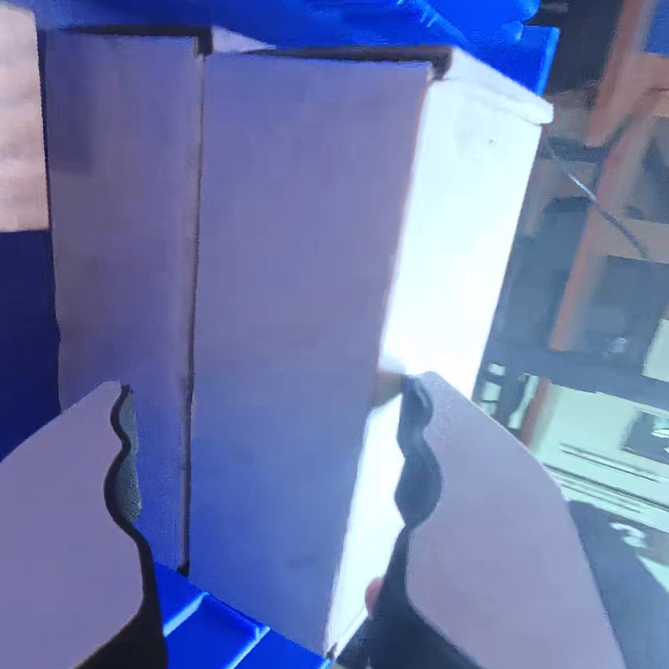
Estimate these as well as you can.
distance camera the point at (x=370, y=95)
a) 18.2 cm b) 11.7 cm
b
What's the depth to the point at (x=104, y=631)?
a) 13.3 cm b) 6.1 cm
b
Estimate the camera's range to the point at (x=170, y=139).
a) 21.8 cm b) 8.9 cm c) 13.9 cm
c
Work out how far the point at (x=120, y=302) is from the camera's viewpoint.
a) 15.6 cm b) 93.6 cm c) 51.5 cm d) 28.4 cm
a
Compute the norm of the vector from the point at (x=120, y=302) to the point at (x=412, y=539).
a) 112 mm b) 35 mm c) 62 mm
a
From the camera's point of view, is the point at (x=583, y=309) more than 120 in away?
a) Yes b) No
b
